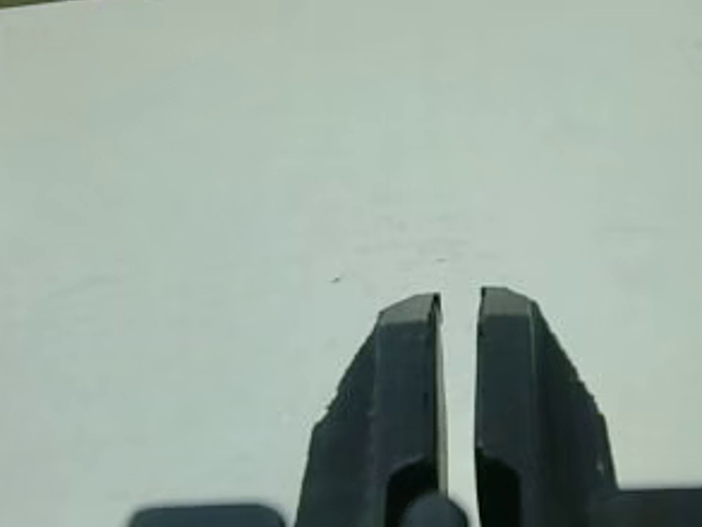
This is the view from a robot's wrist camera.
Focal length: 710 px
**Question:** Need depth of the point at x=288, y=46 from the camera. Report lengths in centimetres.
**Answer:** 42.9 centimetres

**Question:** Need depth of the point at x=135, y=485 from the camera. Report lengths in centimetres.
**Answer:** 18.5 centimetres

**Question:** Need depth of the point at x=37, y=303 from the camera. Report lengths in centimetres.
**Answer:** 25.8 centimetres

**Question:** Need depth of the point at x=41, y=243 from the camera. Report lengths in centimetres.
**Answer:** 29.1 centimetres

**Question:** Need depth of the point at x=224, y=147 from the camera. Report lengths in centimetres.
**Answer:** 33.3 centimetres

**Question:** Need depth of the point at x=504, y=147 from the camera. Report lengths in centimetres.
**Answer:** 29.6 centimetres

